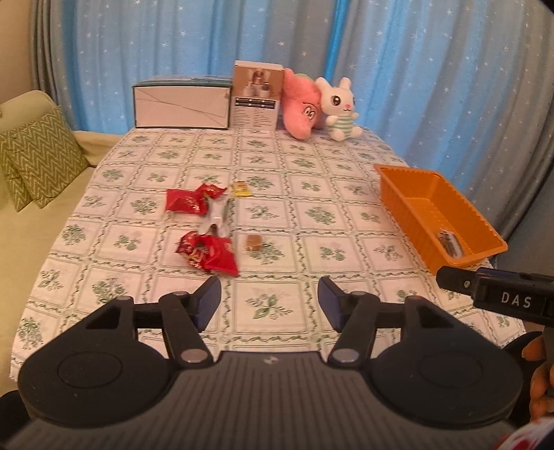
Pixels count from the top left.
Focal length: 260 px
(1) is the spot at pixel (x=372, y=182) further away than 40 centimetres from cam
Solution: Yes.
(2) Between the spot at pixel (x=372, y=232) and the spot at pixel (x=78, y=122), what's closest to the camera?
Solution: spot at pixel (x=372, y=232)
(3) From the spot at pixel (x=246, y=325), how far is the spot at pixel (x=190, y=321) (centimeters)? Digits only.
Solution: 21.6
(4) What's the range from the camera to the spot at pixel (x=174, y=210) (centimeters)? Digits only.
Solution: 38.3
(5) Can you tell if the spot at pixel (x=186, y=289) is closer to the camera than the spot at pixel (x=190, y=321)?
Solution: No.
